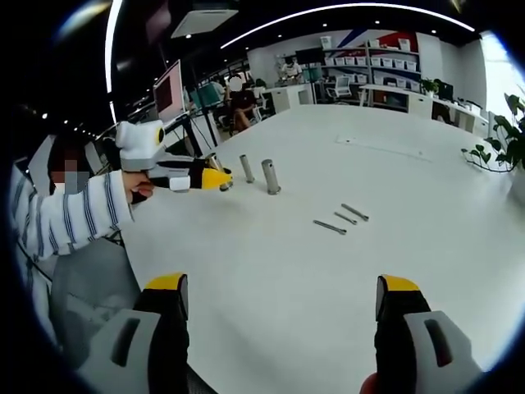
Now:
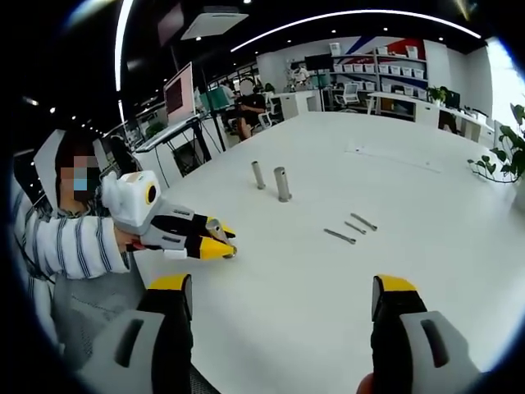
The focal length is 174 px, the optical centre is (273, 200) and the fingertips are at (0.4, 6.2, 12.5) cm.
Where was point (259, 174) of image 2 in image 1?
[248, 167]
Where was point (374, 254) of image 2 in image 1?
[365, 245]
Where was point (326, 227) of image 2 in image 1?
[315, 219]
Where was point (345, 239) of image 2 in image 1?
[336, 230]
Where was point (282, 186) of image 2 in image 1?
[271, 179]
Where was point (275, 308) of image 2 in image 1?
[267, 302]
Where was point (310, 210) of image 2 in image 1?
[299, 202]
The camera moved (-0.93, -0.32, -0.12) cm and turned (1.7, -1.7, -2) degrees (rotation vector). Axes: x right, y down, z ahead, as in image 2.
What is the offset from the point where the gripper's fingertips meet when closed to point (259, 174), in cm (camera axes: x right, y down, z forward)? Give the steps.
In image 1: (248, 167)
Lens distortion: small
Without the rotation = (248, 167) rotated by (-1.7, 1.7, 2) degrees = (254, 172)
Shift in x = 254 - 259 = -5 px, too small to triangulate
Depth by eye ~ 36.4 cm
Right of the camera ~ -2.9 cm
Down from the camera ~ -5.6 cm
From the fingertips = (right, down, depth) - fingertips = (-2.9, -5.6, 36.4) - (0.4, 6.2, 12.5) = (-3.3, -11.8, 23.9) cm
Between the fingers? no
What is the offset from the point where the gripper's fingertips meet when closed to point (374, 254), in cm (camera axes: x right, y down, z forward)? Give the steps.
In image 1: (365, 245)
Lens distortion: too large to triangulate
Depth by eye ~ 19.9 cm
Right of the camera ~ 13.6 cm
Down from the camera ~ 7.3 cm
From the fingertips = (right, down, depth) - fingertips = (13.6, 7.3, 19.9) - (0.4, 6.2, 12.5) = (13.2, 1.1, 7.4) cm
Between the fingers? no
